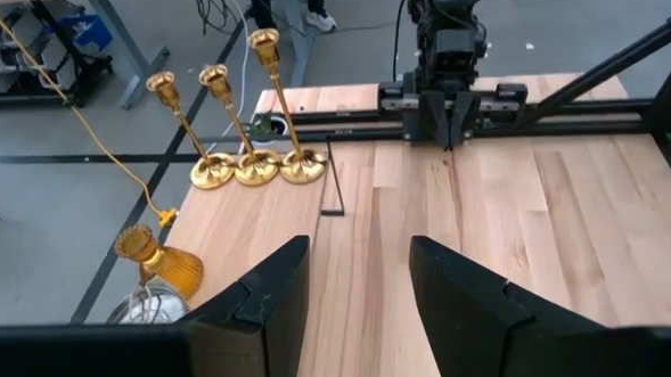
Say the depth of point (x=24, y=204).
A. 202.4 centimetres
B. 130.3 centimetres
A
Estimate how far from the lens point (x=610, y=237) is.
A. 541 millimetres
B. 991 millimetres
A
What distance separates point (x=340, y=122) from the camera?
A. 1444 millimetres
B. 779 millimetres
B
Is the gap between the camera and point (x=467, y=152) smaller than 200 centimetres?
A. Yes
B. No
A
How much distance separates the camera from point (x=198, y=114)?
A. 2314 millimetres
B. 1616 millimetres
A
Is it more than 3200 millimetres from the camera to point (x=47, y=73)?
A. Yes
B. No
B
